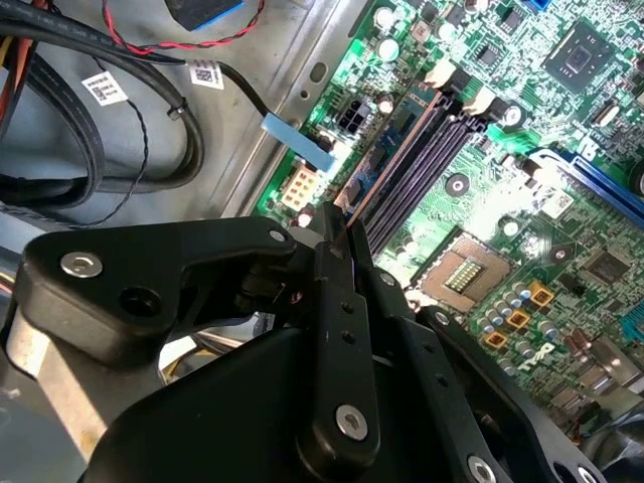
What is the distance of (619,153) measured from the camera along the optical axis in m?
0.192

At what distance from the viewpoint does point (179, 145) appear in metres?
0.201

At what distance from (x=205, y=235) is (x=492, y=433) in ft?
0.269

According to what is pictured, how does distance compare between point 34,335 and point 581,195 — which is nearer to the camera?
point 34,335

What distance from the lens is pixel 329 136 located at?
0.181 meters

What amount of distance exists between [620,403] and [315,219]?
8.80 inches

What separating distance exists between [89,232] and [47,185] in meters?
0.137

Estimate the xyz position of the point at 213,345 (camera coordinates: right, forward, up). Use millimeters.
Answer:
(-66, 244, -65)

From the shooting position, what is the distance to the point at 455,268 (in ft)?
0.715

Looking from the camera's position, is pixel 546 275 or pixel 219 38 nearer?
pixel 219 38

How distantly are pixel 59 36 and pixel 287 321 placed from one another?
13.4 cm

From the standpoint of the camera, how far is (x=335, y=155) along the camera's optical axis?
18.5 cm

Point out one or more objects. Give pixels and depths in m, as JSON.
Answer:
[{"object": "thin green ram stick", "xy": [387, 166], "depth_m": 0.180}]

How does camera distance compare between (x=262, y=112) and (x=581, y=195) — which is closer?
(x=262, y=112)

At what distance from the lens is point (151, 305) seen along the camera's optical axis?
0.071 m

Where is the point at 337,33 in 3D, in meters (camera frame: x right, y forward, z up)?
(0.007, 0.175, 0.092)

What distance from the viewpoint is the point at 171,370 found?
23.1cm

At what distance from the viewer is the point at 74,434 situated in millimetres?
61
